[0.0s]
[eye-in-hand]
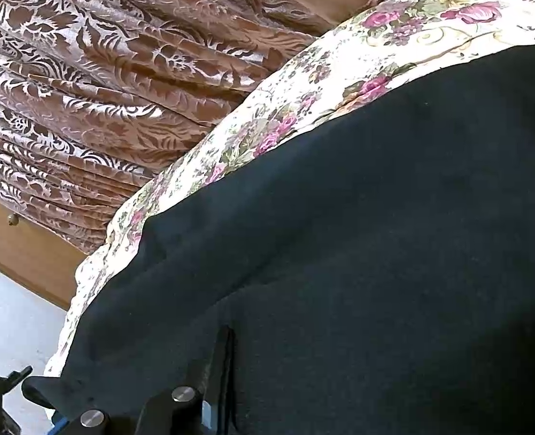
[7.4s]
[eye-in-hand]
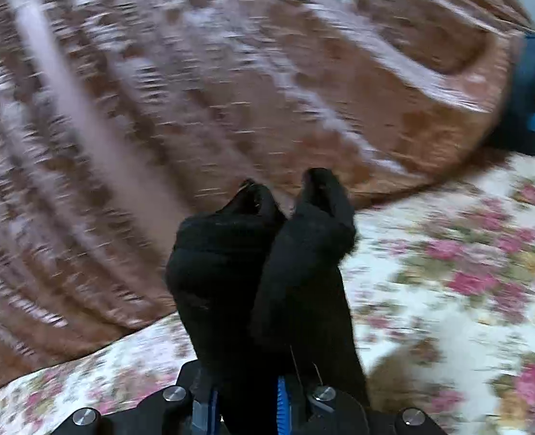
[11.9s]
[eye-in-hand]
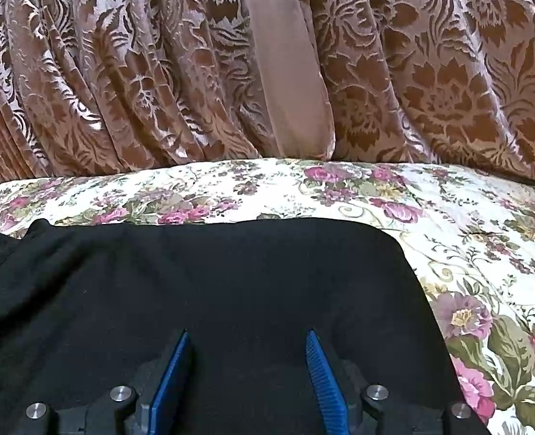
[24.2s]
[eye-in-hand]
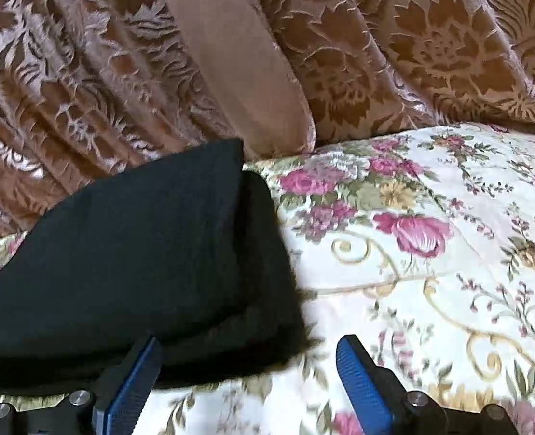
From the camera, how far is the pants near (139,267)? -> About 15.6 cm.
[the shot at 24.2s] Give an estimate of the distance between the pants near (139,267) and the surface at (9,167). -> About 45.6 cm apart.
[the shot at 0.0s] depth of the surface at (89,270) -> It's about 84.2 cm away.
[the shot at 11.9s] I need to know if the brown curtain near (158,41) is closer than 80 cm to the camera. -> yes
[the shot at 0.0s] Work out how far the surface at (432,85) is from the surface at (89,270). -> Roughly 101.0 cm.
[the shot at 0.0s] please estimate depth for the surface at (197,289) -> That's 17.9 cm.
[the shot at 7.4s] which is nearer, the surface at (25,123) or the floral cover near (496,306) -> The floral cover near (496,306) is closer.
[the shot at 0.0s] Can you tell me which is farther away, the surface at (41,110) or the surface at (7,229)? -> The surface at (7,229) is further.
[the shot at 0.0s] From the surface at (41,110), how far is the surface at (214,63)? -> Looks like 41.3 cm.
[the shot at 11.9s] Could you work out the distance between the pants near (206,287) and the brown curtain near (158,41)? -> roughly 51.2 cm
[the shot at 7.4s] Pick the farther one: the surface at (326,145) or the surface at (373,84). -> The surface at (326,145).
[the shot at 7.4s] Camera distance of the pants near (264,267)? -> It's roughly 7.1 cm from the lens.
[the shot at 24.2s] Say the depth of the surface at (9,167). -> 37.1 cm, roughly.
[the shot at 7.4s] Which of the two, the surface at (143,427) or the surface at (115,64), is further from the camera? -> The surface at (115,64) sits farther back.
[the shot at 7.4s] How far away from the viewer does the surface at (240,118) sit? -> Somewhere near 55.0 cm.
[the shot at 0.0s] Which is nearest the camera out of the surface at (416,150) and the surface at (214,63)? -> The surface at (416,150).
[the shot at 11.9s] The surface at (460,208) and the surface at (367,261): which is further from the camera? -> The surface at (460,208), I'd say.
